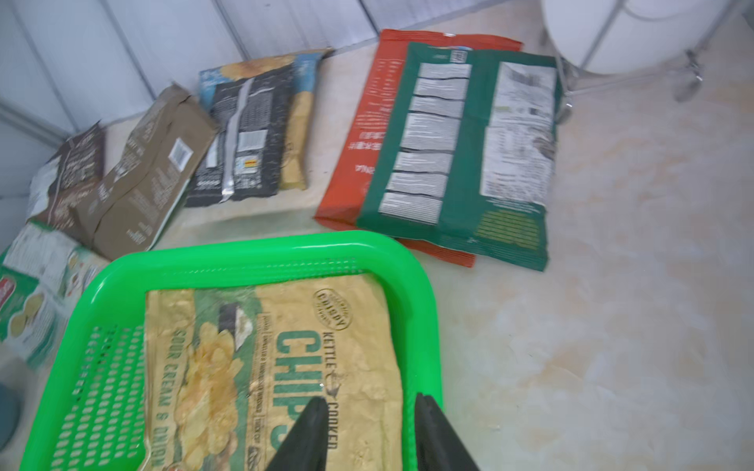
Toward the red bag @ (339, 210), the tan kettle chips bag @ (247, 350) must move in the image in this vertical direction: up.
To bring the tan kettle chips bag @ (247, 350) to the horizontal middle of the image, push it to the right.
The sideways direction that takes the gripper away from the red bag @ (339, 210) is right.
